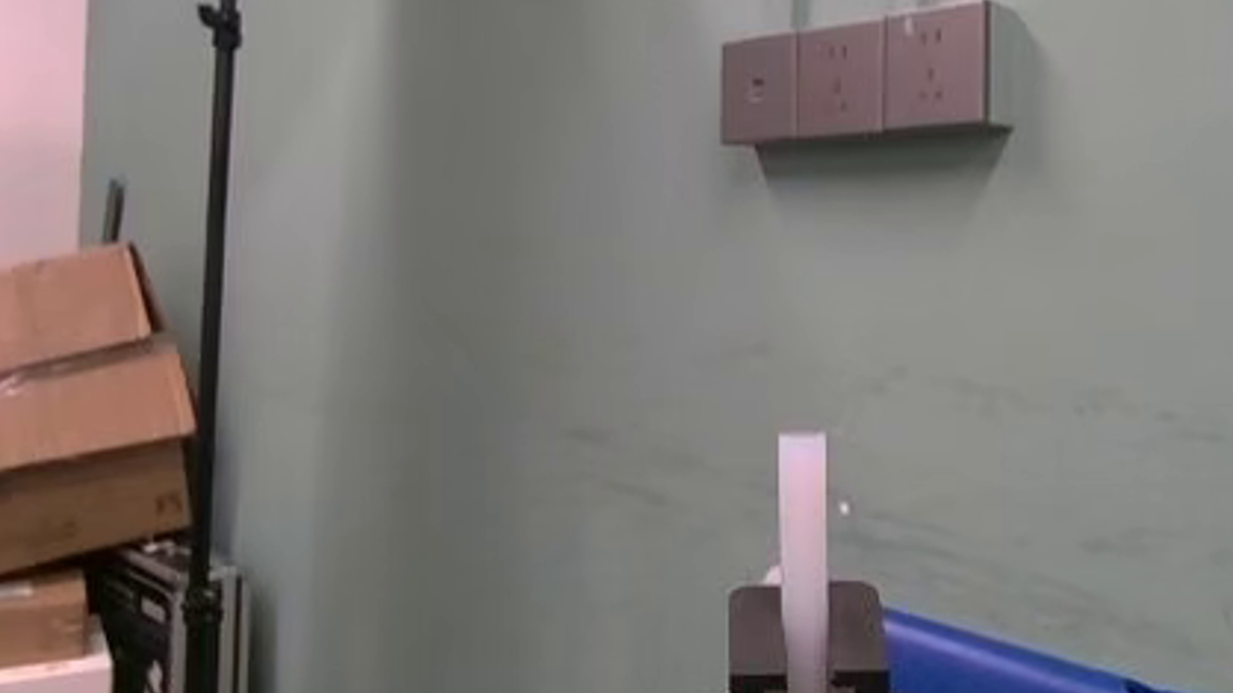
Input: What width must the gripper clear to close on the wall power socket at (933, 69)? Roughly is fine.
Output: 0.08 m
